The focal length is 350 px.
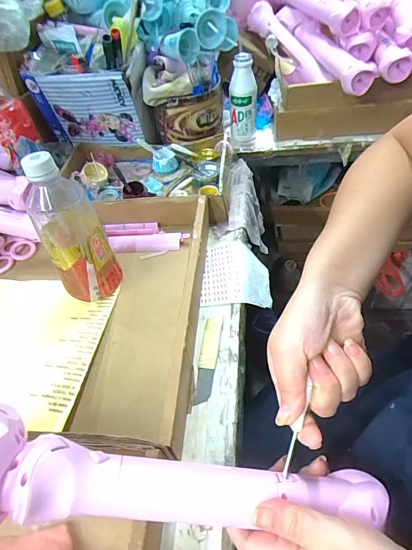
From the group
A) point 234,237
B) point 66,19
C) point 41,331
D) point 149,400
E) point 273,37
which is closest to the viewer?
point 149,400

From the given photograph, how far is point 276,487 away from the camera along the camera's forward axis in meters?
0.252

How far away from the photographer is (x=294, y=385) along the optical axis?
0.859 feet

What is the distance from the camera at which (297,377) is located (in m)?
0.262

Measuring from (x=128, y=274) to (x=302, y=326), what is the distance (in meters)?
0.288

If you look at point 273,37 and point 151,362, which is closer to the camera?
point 151,362

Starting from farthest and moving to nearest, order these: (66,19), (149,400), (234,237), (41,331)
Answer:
(66,19) > (234,237) > (41,331) > (149,400)

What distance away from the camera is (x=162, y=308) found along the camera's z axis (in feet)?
1.441

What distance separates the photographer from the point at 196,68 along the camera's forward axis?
23.68 inches

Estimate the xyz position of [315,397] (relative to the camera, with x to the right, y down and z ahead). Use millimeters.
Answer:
(82, 92, 263)

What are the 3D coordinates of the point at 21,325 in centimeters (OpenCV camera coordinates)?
(-22.9, 6.2, 43.2)

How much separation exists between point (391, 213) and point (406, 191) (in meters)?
0.028

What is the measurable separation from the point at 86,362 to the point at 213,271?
0.649ft

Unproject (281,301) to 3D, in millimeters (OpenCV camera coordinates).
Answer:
(221, 79, 1028)

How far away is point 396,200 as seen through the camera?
1.044 ft

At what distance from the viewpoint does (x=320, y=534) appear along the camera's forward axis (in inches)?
8.68

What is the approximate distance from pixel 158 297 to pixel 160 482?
0.241 meters

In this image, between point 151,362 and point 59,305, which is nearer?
point 151,362

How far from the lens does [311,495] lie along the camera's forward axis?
252mm

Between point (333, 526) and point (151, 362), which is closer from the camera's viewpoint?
point (333, 526)

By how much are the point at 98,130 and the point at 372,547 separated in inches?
26.13

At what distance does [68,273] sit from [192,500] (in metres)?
0.283

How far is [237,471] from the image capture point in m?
0.262
